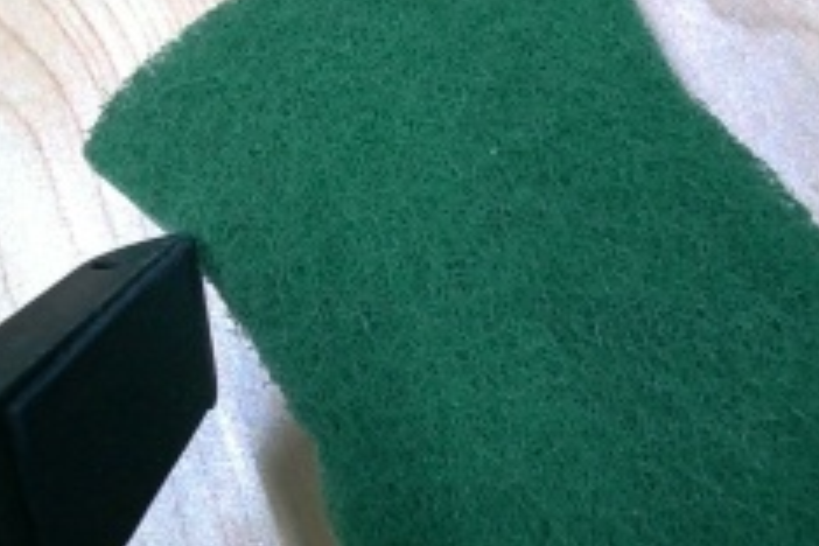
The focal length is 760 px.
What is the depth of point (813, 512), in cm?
8.5
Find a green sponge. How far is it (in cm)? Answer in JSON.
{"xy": [645, 418], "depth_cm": 8.9}
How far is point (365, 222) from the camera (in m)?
0.099
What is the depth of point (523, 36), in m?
0.106
